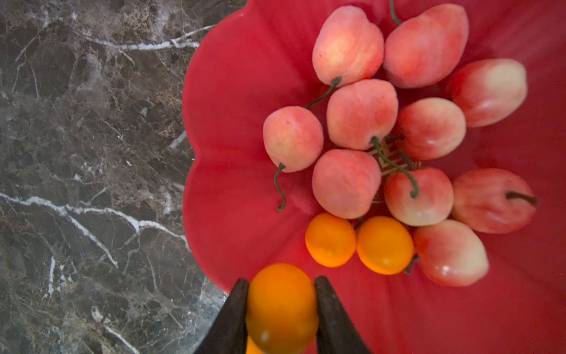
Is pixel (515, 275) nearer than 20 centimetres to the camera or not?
Yes.
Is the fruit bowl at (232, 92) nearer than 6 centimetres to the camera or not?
No.
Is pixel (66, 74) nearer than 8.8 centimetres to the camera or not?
No.
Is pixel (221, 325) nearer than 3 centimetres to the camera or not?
No.
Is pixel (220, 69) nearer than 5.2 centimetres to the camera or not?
No.
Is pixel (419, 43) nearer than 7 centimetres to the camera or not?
No.
